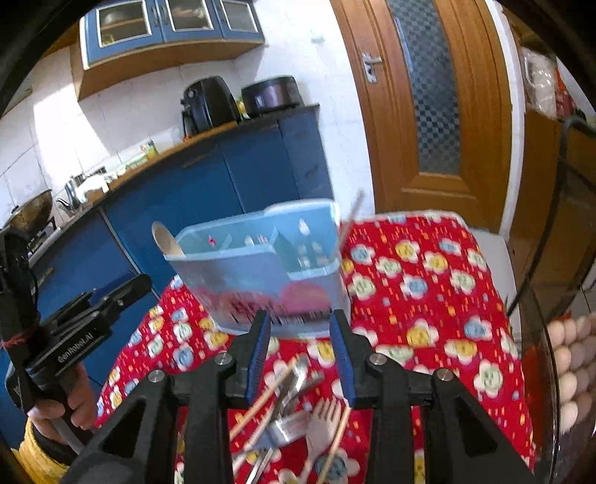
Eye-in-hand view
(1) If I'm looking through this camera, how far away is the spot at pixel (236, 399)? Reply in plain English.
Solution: Close to 6.4 centimetres.
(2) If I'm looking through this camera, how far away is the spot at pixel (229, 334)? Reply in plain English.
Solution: Close to 29.0 centimetres.
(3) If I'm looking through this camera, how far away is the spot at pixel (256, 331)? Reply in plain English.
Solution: Close to 10.3 centimetres.
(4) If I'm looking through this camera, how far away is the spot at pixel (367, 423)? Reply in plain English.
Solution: Close to 16.5 centimetres.
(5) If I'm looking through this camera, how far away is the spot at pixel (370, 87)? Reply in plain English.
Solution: Close to 92.4 centimetres.
